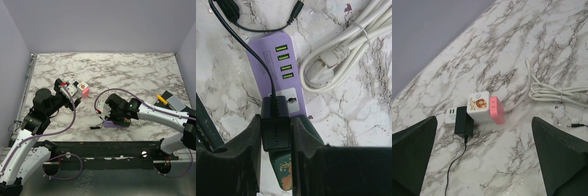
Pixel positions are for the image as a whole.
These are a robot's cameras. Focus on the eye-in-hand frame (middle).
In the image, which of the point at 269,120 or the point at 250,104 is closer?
the point at 269,120

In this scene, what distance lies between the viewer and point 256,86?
0.21 meters

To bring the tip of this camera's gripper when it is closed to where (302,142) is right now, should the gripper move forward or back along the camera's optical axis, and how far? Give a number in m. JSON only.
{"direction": "back", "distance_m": 0.064}

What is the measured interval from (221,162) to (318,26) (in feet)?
0.62

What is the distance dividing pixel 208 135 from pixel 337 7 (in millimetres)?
251

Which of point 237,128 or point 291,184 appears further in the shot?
point 237,128

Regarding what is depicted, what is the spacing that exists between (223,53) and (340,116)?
0.19 metres

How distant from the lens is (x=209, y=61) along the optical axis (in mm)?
188

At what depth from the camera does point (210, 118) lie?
22.8 cm

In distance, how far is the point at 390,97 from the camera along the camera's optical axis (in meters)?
0.26

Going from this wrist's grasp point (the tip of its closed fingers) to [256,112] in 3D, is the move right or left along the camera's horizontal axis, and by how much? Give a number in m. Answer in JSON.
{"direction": "left", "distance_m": 0.042}

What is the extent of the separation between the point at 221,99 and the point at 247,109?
38 mm

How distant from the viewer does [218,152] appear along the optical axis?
0.07 meters

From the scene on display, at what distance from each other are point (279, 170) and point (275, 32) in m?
0.14

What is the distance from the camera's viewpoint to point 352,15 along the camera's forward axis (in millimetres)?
194

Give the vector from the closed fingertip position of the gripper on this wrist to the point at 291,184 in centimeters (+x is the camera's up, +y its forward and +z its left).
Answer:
(-7.2, 2.0, -1.0)

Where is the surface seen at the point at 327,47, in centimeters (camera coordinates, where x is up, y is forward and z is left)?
(5.9, 18.9, -4.0)

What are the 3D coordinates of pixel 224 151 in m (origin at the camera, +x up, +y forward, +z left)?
(-0.025, 0.072, 0.032)

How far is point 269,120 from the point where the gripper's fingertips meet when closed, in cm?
1.9

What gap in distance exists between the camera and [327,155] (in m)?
0.03

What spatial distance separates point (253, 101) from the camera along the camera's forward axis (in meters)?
0.22

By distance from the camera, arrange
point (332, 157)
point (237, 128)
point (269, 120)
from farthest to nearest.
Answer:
point (237, 128)
point (269, 120)
point (332, 157)

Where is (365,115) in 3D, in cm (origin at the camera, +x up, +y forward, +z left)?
(-2.8, 26.6, -11.7)

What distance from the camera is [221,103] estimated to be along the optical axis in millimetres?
215

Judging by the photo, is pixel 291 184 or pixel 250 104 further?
pixel 250 104

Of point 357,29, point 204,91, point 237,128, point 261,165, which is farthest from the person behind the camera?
point 237,128

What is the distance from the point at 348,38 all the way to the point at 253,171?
0.561 ft
